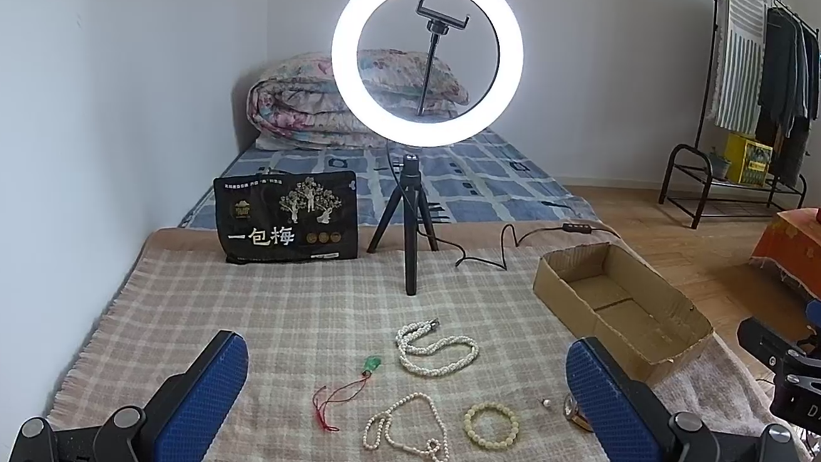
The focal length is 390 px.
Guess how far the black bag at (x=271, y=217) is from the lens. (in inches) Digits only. 23.4
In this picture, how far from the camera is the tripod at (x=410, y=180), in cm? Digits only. 57.2
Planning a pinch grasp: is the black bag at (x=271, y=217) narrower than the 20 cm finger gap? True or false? true
